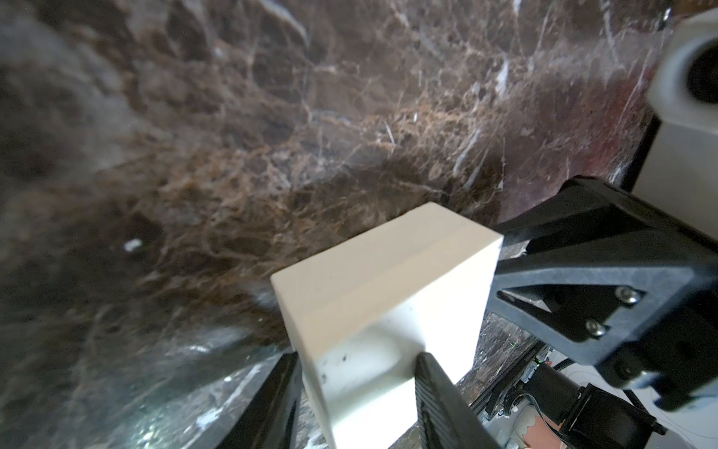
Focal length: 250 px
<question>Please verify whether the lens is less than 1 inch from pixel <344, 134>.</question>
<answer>no</answer>
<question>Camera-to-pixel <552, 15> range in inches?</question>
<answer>4.9 inches</answer>
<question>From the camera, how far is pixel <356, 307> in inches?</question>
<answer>2.9 inches</answer>
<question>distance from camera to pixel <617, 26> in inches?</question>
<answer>6.7 inches</answer>
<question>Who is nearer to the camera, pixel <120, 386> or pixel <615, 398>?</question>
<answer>pixel <120, 386></answer>
